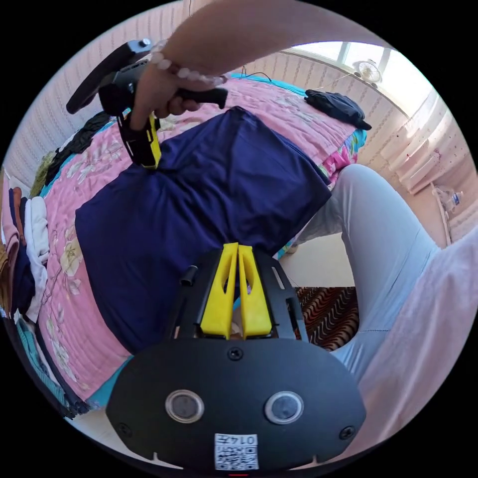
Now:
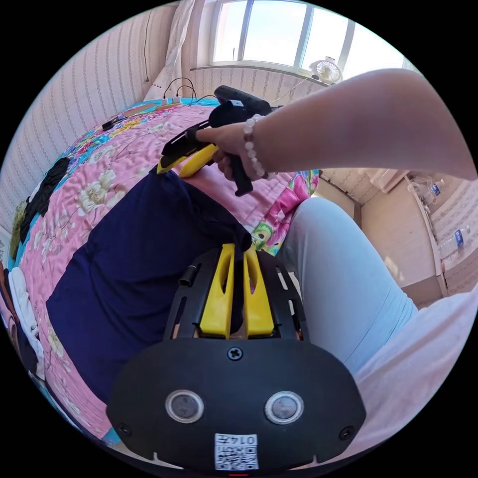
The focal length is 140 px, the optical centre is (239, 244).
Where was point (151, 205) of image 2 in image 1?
[233, 130]
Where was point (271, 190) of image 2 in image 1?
[328, 146]
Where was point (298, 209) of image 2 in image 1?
[343, 169]
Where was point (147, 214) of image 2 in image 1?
[230, 135]
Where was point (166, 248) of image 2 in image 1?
[252, 157]
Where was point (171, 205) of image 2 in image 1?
[254, 132]
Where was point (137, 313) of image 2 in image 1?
[216, 202]
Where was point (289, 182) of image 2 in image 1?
[338, 147]
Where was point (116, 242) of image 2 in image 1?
[194, 150]
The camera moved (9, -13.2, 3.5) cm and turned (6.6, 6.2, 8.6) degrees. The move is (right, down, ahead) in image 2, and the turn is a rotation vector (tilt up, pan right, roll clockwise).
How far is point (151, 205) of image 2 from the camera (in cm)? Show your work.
Match in image 1: (233, 130)
Lens distortion: too large to triangulate
Estimated depth ~ 22.5 cm
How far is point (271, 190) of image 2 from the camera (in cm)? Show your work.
Match in image 1: (328, 146)
Lens distortion: too large to triangulate
Estimated depth ~ 29.1 cm
